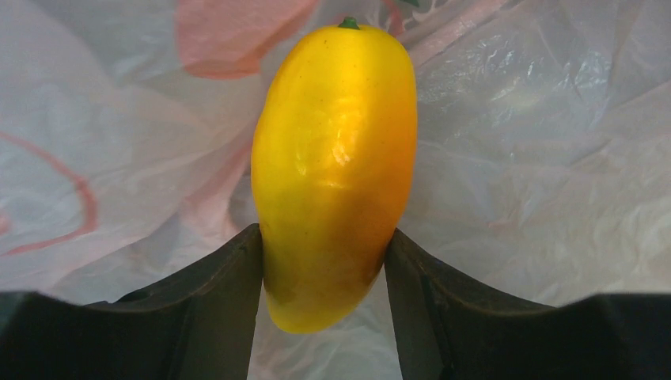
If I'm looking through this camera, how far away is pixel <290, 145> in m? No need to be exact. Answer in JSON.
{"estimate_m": 0.12}
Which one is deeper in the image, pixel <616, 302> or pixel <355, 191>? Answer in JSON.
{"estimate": "pixel <355, 191>"}
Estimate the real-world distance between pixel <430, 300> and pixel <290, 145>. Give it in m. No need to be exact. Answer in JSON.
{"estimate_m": 0.07}
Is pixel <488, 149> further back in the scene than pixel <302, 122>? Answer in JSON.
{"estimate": true}
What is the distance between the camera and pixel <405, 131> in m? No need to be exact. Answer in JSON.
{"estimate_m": 0.13}
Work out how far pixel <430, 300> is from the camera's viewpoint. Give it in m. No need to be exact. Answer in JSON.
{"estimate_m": 0.08}
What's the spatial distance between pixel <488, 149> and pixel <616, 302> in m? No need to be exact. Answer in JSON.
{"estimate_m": 0.17}
